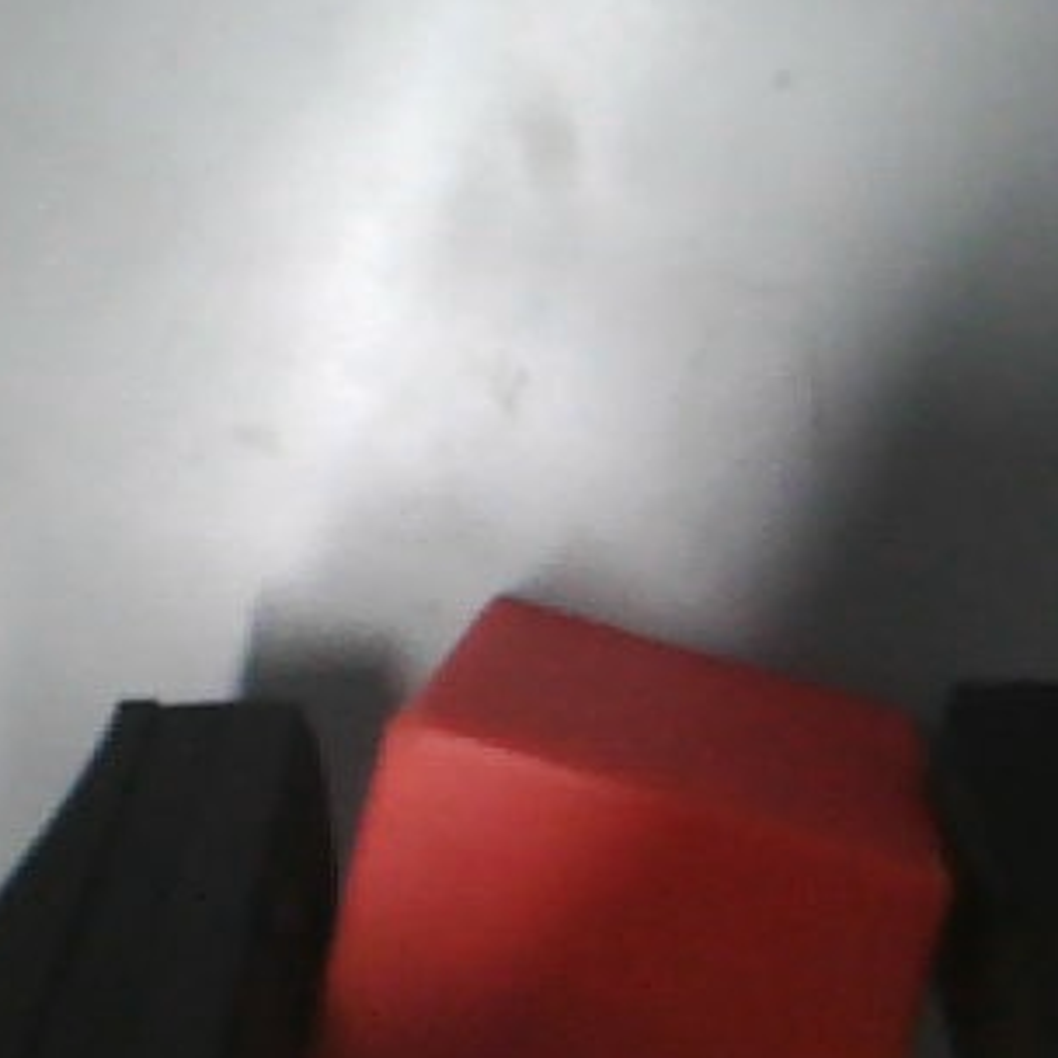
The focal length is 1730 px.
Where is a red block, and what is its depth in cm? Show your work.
Position in the image: (649, 889)
Endpoints: (347, 905), (906, 1035)
Span in the image = √((906 − 347)² + (1035 − 905)²) = 574 px
Real span ≈ 3.4 cm
Distance = focal length × real span / span in the image = 1730 × 3.4 / 574 = 10.2 cm
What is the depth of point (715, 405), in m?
0.139
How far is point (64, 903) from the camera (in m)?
0.093
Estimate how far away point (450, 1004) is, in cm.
10.4
